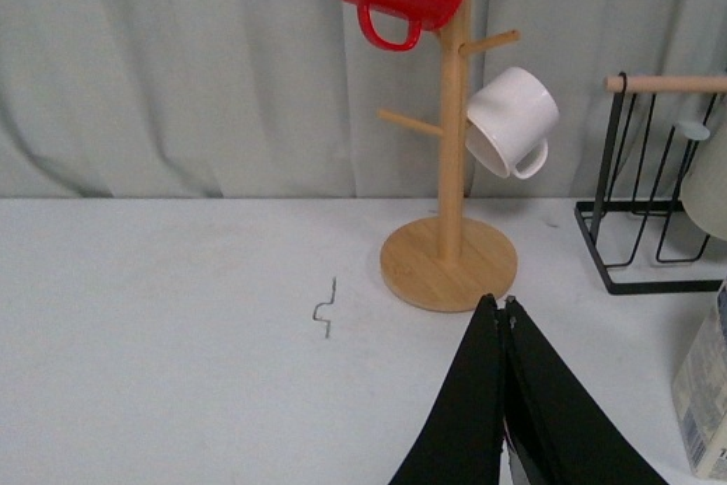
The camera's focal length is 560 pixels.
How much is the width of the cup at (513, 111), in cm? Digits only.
8.3

